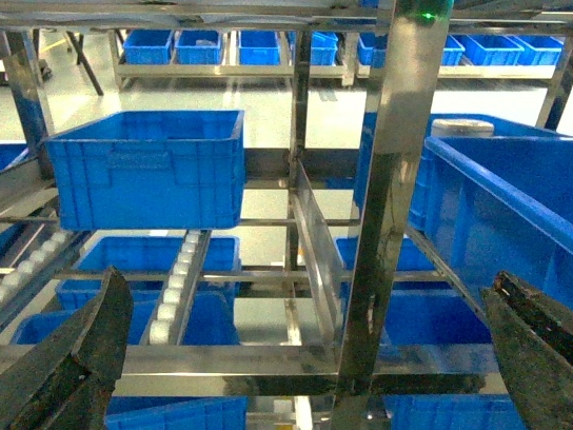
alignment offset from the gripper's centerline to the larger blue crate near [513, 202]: 9.5 inches to the right and 6.2 inches down
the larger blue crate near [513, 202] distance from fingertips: 16.3 inches
